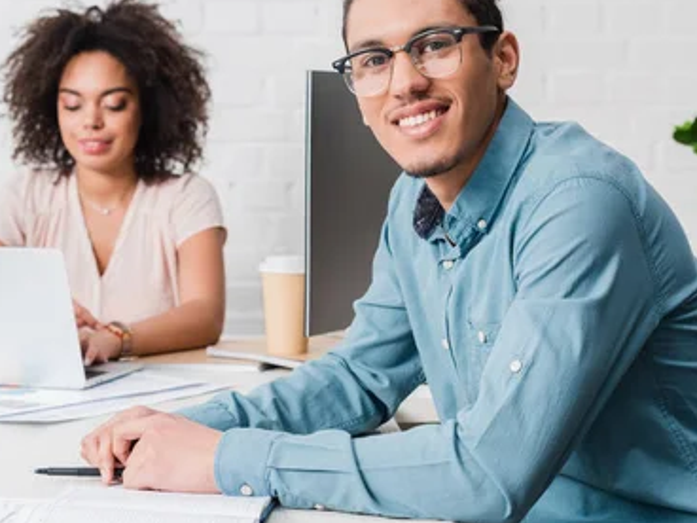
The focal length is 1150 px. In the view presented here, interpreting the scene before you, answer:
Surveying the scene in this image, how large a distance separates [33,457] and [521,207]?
0.56m

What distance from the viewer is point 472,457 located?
1.00 meters

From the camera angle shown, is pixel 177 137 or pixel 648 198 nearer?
pixel 648 198

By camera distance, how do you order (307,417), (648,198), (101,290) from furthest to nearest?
(101,290) > (307,417) > (648,198)

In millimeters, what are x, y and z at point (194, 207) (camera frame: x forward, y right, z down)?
(2351, -318, -111)

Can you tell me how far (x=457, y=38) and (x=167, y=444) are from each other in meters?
0.50

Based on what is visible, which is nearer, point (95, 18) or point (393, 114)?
point (393, 114)

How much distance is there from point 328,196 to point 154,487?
0.76 meters

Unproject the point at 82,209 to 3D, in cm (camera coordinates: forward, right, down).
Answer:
(240, -56, -11)

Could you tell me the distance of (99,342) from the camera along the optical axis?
174 cm

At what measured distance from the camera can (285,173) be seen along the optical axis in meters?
2.68

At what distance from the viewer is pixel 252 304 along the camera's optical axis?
2.73 meters

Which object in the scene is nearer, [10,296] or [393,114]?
[393,114]

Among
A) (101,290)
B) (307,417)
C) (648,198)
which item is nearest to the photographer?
(648,198)

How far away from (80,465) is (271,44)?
1.66 meters

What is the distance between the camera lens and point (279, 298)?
1811 millimetres

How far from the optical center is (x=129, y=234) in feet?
7.76

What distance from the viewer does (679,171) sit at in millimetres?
2759

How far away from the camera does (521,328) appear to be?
102 centimetres

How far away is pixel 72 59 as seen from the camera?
234 centimetres

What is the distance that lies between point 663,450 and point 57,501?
1.95 ft

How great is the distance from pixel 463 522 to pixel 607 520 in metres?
0.23

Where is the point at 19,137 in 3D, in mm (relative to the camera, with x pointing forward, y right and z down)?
(2504, -724, -273)
